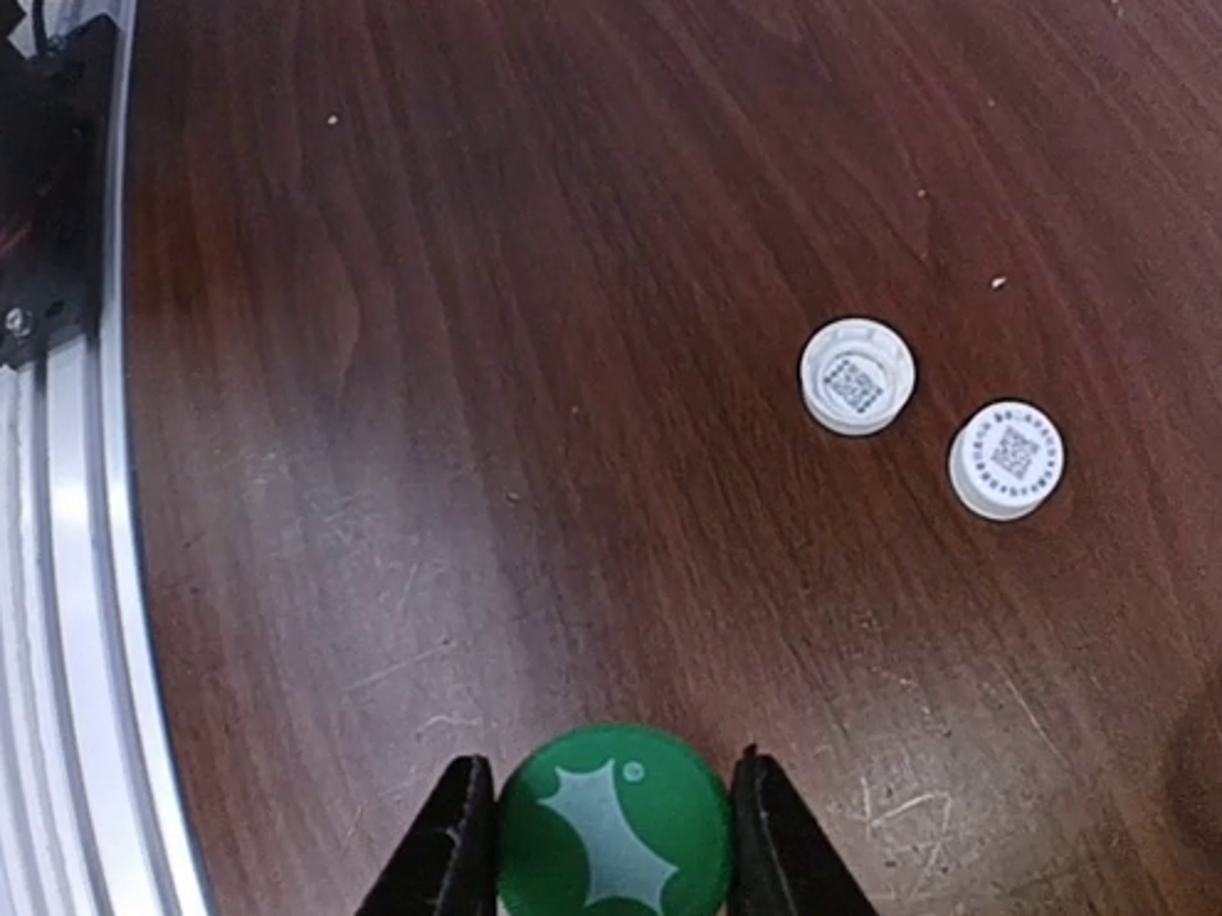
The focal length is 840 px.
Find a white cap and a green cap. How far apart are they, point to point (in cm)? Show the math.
White cap: pixel (857, 364), depth ≈ 22.2 cm
Green cap: pixel (615, 840), depth ≈ 8.1 cm
Difference across the image ≈ 8.5 cm
Depth difference = 22.2 - 8.1 = 14.1 cm
Distance = √(difference across the image² + depth difference²) = √(8.5² + 14.1²) = 16.5 cm
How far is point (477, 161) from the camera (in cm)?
28.4
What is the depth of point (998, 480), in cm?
19.9
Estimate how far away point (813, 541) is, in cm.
21.4
